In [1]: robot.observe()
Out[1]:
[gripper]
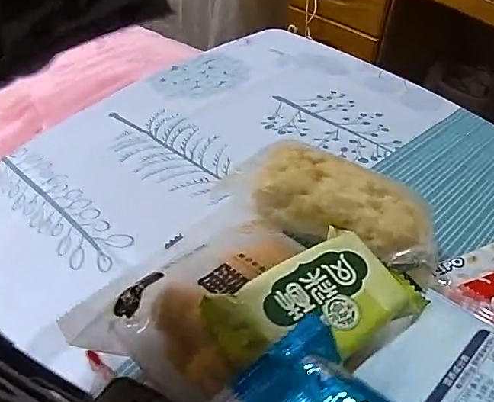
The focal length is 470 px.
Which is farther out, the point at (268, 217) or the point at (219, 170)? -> That would be the point at (219, 170).
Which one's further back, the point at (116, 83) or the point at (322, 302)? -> The point at (116, 83) is the more distant one.
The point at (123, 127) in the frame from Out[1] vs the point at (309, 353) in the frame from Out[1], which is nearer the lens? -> I'd say the point at (309, 353) in the frame from Out[1].
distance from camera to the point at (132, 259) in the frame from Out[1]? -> I'd estimate 25.7 cm.
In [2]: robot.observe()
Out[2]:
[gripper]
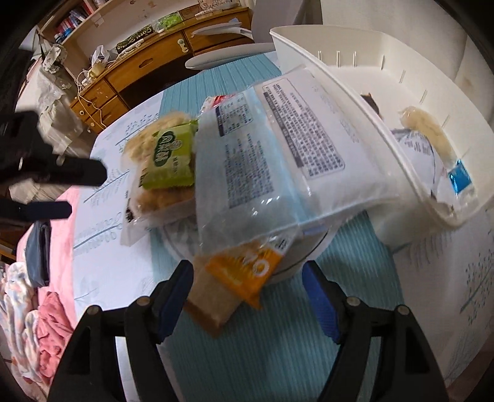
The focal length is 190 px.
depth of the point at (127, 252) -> Depth: 20.4 cm.
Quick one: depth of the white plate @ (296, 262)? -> 16.3 cm from the camera.
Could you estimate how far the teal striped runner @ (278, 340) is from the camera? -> 14.1 cm, roughly.
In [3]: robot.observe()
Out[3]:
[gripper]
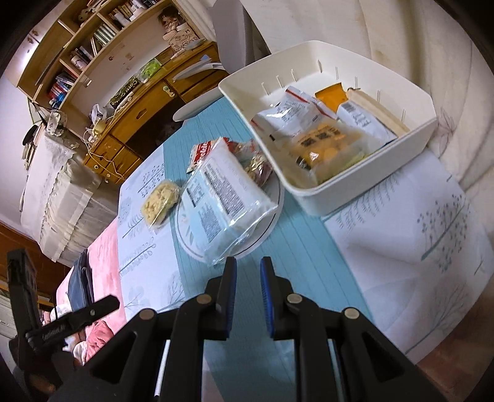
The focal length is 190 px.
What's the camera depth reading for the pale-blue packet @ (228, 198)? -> Close to 23.1 cm.
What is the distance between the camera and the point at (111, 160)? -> 103.1 cm, roughly.
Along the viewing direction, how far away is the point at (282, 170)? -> Roughly 17.3 cm.
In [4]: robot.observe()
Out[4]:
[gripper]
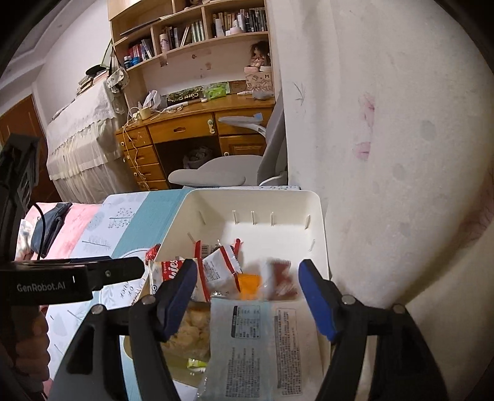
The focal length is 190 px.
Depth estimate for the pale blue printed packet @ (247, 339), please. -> The depth is 16.0 cm.
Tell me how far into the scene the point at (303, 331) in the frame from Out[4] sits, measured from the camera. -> The camera is 17.2 cm from the point at (303, 331) in the frame from Out[4].
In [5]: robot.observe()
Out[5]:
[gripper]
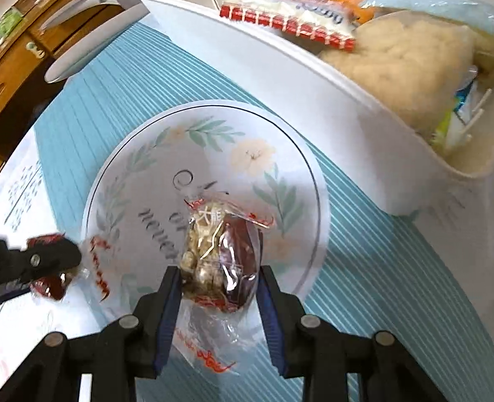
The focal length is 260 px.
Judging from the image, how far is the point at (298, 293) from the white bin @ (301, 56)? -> It's about 12.8 cm.
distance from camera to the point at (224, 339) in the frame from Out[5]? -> 14.6 cm, roughly.
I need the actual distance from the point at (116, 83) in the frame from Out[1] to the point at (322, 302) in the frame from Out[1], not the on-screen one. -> roughly 57.0 cm
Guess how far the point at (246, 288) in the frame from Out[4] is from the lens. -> Estimated at 24.6 cm.
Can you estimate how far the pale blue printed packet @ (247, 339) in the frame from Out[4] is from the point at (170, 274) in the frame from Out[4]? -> About 13.0 cm.
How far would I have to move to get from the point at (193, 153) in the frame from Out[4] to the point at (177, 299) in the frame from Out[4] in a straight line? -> ~165.6 cm
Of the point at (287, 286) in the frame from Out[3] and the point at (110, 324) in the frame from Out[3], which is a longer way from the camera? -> The point at (110, 324) in the frame from Out[3], by depth.
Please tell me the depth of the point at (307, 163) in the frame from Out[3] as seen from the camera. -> It's about 19.3 cm away.
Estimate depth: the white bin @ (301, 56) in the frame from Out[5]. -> Around 9.4 cm.
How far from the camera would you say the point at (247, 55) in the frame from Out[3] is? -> Close to 44.0 cm.
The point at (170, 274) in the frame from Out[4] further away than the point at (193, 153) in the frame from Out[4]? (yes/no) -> No.
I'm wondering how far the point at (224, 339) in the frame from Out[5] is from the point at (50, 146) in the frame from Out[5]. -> The distance is about 29.4 cm.
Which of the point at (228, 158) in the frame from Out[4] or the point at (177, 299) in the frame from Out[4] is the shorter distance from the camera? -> The point at (177, 299) in the frame from Out[4] is closest.
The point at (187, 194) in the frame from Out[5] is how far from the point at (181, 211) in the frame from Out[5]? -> Roughly 1.3 cm.
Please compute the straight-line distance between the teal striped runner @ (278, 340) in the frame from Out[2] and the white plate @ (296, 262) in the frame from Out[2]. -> Around 7.4 cm, point to point.
